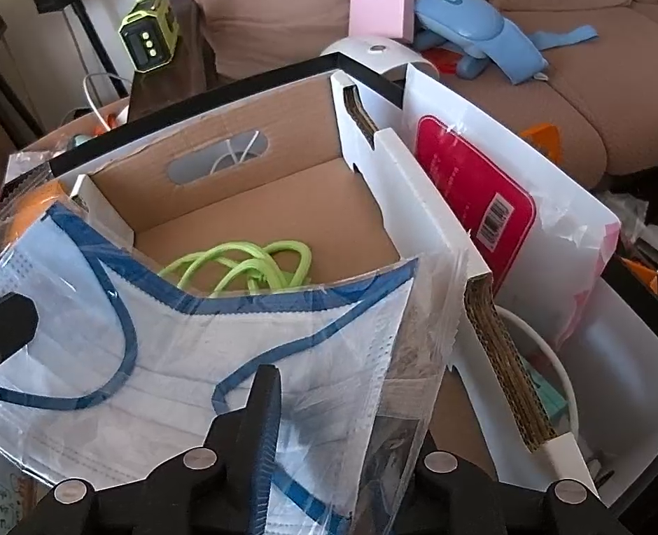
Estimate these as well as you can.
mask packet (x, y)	(217, 355)
